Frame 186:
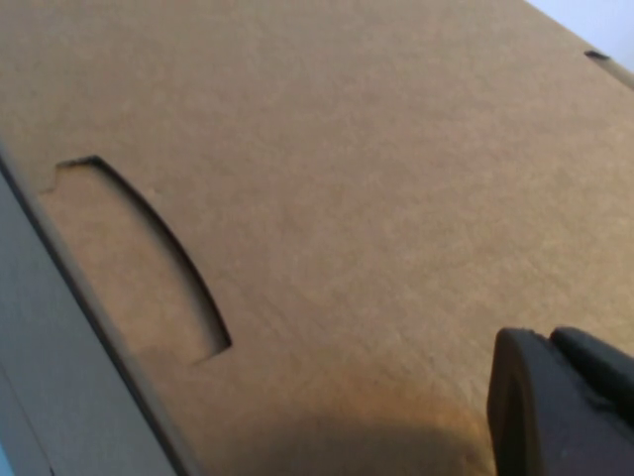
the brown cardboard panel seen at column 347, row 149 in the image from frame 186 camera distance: 171 mm
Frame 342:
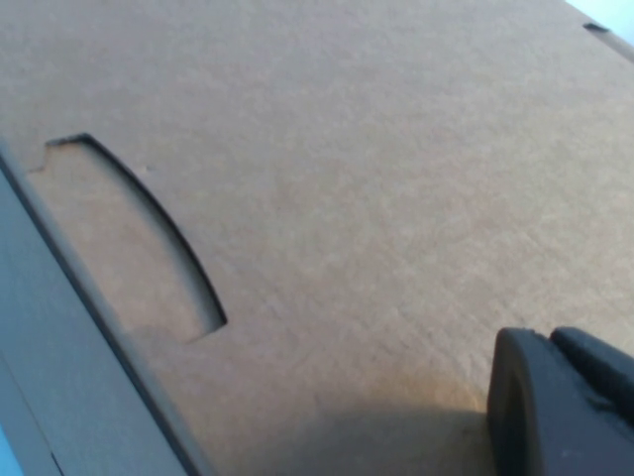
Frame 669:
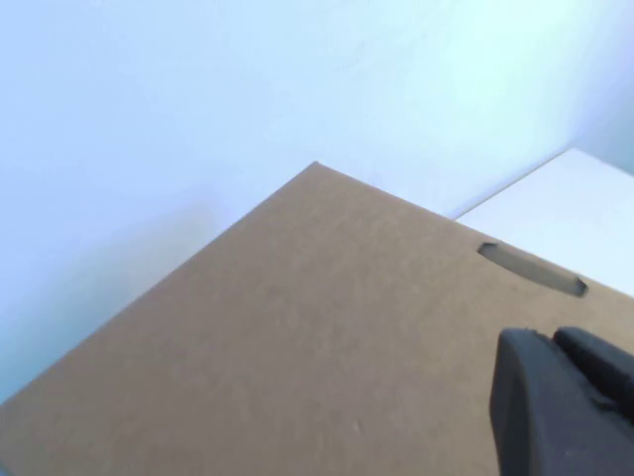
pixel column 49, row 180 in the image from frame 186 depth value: 137 mm
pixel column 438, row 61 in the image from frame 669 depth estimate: 612 mm
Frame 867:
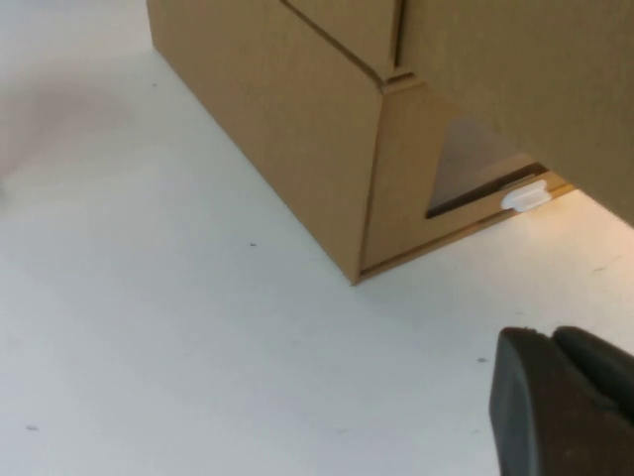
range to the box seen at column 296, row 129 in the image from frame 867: 373 mm
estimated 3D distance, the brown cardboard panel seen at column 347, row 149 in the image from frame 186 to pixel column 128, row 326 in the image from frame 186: 84 mm
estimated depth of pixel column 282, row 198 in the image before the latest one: 413 mm
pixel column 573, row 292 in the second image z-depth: 146 mm
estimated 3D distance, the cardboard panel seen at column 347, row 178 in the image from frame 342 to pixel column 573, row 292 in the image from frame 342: 62 mm
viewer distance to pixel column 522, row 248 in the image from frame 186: 158 mm
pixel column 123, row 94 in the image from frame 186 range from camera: 165 mm
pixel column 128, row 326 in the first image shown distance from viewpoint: 115 mm
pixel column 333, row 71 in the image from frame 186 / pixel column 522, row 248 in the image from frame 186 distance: 87 mm
